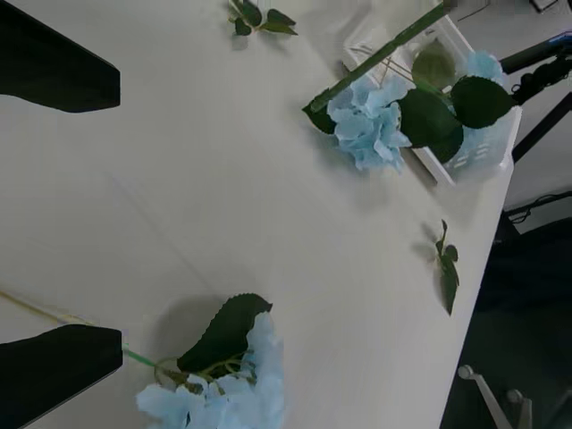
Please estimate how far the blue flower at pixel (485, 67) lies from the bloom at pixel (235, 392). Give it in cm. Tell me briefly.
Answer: Estimated: 62.0 cm.
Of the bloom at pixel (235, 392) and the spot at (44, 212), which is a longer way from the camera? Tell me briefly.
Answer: It's the spot at (44, 212).
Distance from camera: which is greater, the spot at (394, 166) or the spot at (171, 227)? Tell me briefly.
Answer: The spot at (394, 166), I'd say.
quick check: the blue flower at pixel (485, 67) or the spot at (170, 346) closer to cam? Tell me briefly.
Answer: That would be the spot at (170, 346).
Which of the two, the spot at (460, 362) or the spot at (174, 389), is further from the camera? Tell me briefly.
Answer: The spot at (460, 362), by depth.
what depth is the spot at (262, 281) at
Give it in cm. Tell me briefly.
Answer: Roughly 40.1 cm from the viewpoint.
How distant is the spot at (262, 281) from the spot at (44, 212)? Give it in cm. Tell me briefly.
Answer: approx 22.4 cm
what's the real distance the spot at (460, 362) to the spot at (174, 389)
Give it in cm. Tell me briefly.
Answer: About 176.8 cm apart.
